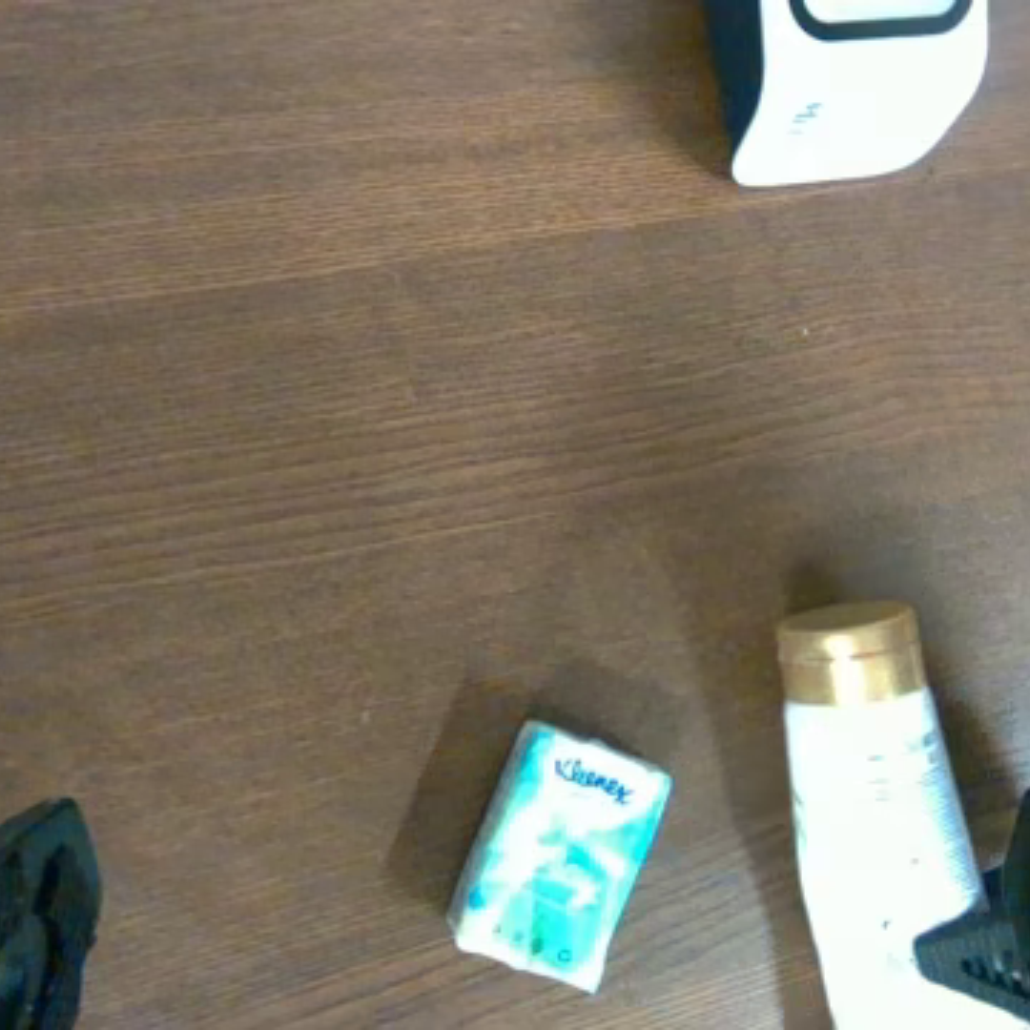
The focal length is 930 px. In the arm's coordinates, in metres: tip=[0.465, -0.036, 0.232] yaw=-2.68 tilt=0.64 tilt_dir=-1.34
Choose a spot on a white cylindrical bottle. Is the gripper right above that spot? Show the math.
White cylindrical bottle: pixel (882, 831)
Going straight down, the gripper lands at: (438, 719)
Error right in the picture ≈ 0.145 m
Error up in the picture ≈ -0.034 m
Picture right, in the arm's axes = (cos(yaw), sin(yaw)) = (cos(-2.68), sin(-2.68)) = (-0.895, -0.445)
Picture up, in the arm's axes = (-sin(yaw), cos(yaw)) = (0.445, -0.895)
Move = error right × picture right + error up × picture up = 0.145 × (-0.895, -0.445) + (-0.034) × (0.445, -0.895) = (-0.145, -0.034) m
Target = tip + move = (0.465, -0.036) + (-0.145, -0.034) = (0.320, -0.070) m
Distance to move = √((-0.145)² + (-0.034)²) = 0.149 m
Lined up (within 0.02 m)? 0.149 ≥ 0.02, so no
